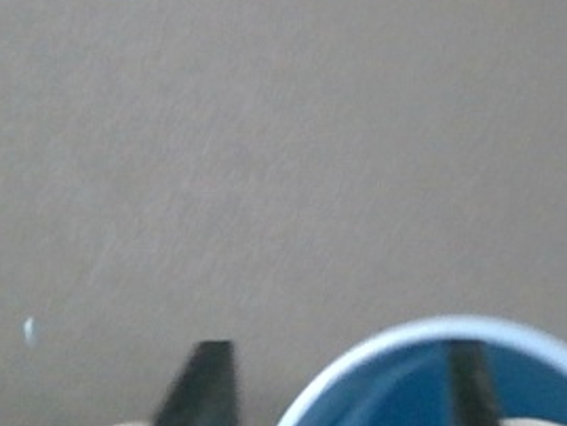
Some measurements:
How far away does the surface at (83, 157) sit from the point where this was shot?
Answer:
0.297 m
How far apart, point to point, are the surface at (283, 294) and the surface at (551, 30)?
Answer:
0.140 m
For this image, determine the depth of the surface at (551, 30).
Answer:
0.295 m
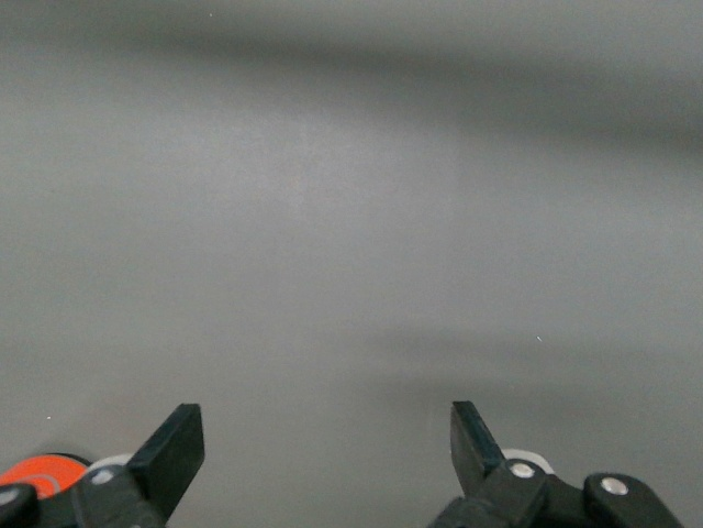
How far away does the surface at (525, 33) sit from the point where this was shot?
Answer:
0.554 m
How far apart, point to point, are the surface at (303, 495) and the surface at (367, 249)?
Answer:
0.376 m
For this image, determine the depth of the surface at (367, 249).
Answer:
0.589 m
